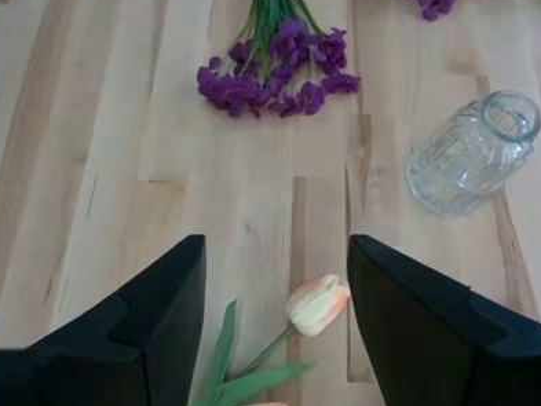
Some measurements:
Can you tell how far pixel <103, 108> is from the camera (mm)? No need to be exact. Roughly 392mm from the viewpoint.
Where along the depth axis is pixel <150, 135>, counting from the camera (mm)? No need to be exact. It's roughly 385mm from the lens.
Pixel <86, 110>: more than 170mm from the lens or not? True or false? true
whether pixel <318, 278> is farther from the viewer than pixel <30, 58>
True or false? false
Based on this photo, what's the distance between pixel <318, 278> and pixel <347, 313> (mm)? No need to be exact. approx 38mm
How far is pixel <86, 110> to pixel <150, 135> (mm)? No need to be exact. My estimate is 66mm.
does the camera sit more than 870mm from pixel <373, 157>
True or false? false
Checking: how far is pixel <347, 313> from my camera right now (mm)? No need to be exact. I'd estimate 341mm.
